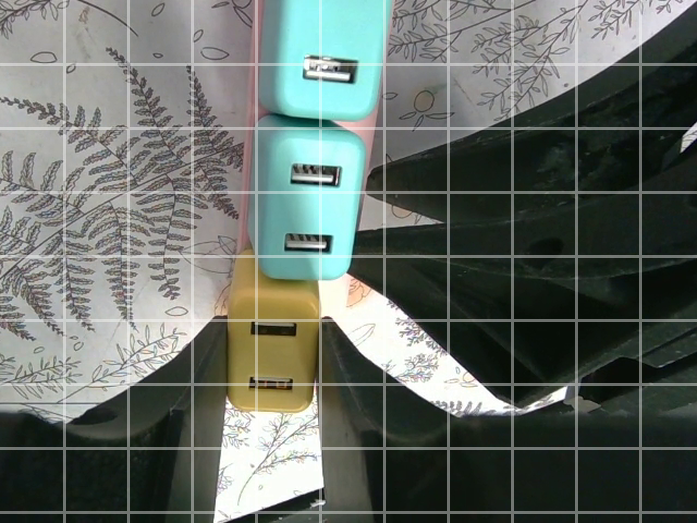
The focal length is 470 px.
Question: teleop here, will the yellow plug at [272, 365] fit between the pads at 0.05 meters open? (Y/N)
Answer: Y

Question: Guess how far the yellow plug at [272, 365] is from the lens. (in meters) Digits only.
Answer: 0.133

